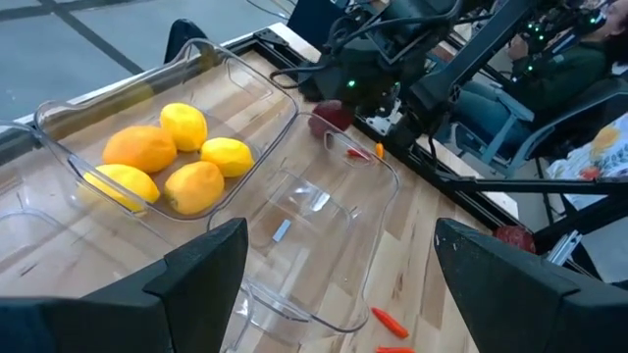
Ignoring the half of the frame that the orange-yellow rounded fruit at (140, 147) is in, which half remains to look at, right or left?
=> Right
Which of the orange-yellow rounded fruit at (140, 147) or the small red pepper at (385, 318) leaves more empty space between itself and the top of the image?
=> The small red pepper
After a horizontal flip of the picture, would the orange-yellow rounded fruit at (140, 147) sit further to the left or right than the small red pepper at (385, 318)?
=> Right
